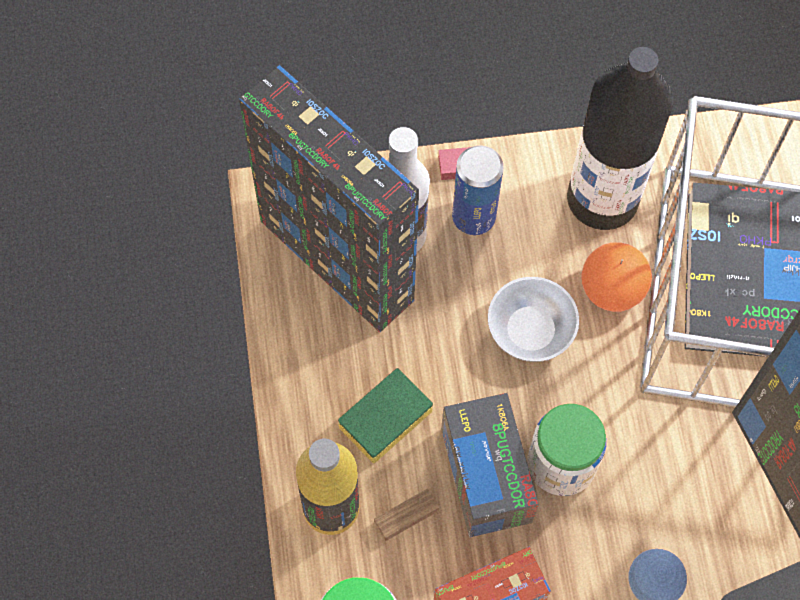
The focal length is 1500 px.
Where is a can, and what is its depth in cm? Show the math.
Location: (477, 190)
Endpoints: (455, 187), (499, 193)
Size in pixels = sqrt((499 - 455)^2 + (193 - 187)^2) = 44 px
True size ≈ 5.0 cm
Depth = focal length * true size / size in pixels = 1500 * 5.0 / 44 = 170.5 cm
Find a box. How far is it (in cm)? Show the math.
Location: (488, 465)
Endpoints: (472, 400), (505, 528)
Size in pixels = sqrt((505 - 472)^2 + (528 - 400)^2) = 132 px
True size ≈ 14.4 cm
Depth = focal length * true size / size in pixels = 1500 * 14.4 / 132 = 163.6 cm
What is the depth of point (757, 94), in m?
2.73
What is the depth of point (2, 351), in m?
2.53
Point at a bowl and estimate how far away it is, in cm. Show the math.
Location: (533, 319)
Endpoints: (488, 319), (578, 319)
Size in pixels = 578 - 488 = 90 px
True size ≈ 10.4 cm
Depth = focal length * true size / size in pixels = 1500 * 10.4 / 90 = 173.3 cm
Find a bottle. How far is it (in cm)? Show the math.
Location: (328, 487)
Endpoints: (298, 488), (357, 485)
Size in pixels = sqrt((357 - 298)^2 + (488 - 485)^2) = 59 px
True size ≈ 6.0 cm
Depth = focal length * true size / size in pixels = 1500 * 6.0 / 59 = 152.5 cm
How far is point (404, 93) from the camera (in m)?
2.73
